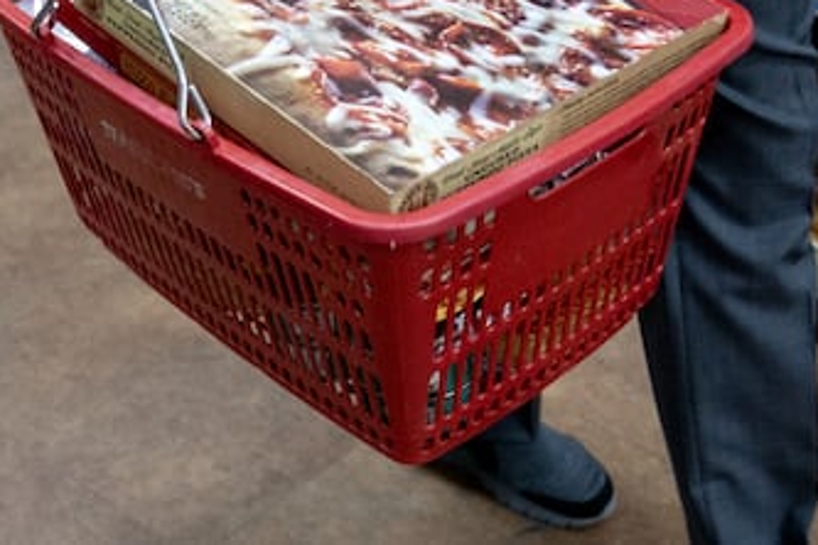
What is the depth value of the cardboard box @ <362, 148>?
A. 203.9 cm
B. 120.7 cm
B. 120.7 cm
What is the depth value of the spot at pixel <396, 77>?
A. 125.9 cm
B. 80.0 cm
A. 125.9 cm
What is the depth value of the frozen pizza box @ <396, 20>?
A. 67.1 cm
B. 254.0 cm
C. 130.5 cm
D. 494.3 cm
C. 130.5 cm
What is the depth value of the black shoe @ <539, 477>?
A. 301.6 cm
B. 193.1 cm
B. 193.1 cm
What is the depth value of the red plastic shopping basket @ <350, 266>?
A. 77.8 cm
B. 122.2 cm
B. 122.2 cm
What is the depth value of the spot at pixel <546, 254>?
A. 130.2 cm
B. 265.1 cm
A. 130.2 cm
